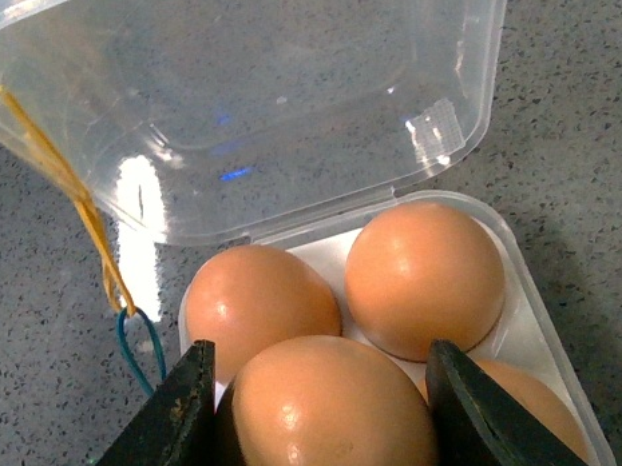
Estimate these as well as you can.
Relative to the camera, the egg located at (327,441) sits at a depth of 0.080 m.
The distance from the camera to the spot at (420,301) comes out to 0.134 m.
Between the spot at (174,441) and the spot at (434,395), the one lying at greater depth is the spot at (434,395).
The camera sees the spot at (566,261) at a depth of 0.183 m.
From where the picture was taken, the spot at (3,27) is about 0.081 m away.
For the spot at (185,463) versus the spot at (409,271), closer to the camera is the spot at (185,463).
